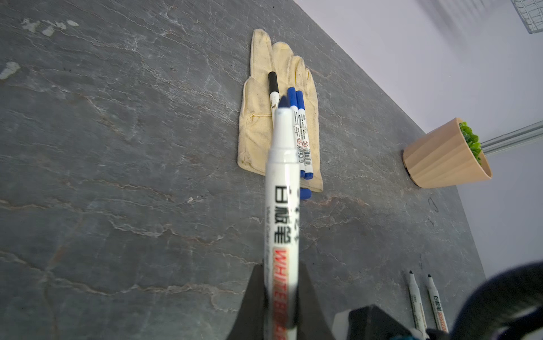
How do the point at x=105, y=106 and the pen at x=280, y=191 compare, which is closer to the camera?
the pen at x=280, y=191
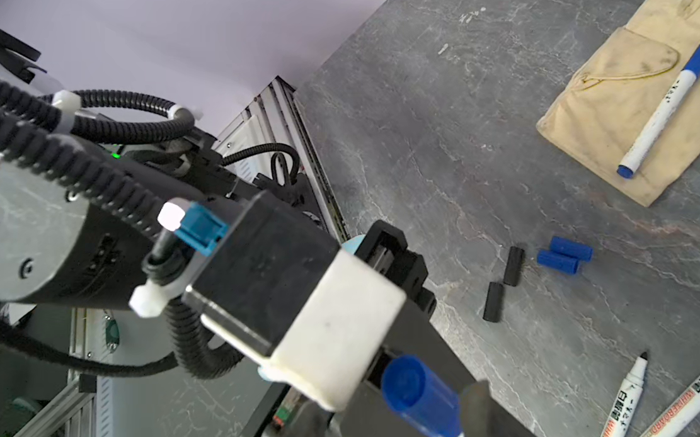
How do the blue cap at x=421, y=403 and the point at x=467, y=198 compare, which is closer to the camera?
the blue cap at x=421, y=403
